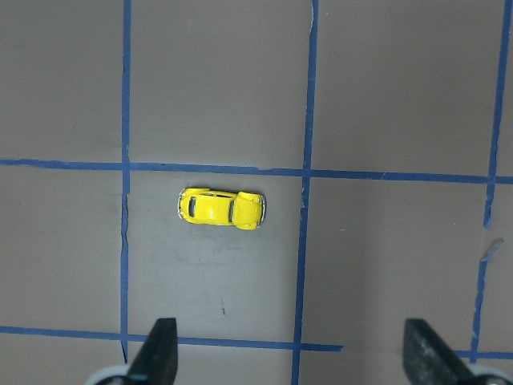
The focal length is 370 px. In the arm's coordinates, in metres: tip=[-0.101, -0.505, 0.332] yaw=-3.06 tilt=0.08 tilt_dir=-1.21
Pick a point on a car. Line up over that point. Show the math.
Car: pixel (202, 206)
Where the gripper would land: (275, 226)
Gap right in the image ≈ -0.091 m
Gap up in the image ≈ 0.031 m
Image right, in the arm's axes = (cos(yaw), sin(yaw)) = (cos(-3.06), sin(-3.06)) = (-0.997, -0.082)
Image up, in the arm's axes = (-sin(yaw), cos(yaw)) = (0.082, -0.997)
Move = gap right × image right + gap up × image up = -0.091 × (-0.997, -0.082) + 0.031 × (0.082, -0.997) = (0.093, -0.023) m
Goal = tip + move = (-0.101, -0.505) + (0.093, -0.023) = (-0.008, -0.528) m
Distance to move = √(0.093² + (-0.023)²) = 0.096 m
Lined up before moving (within 0.02 m)? 0.096 ≥ 0.02, so no
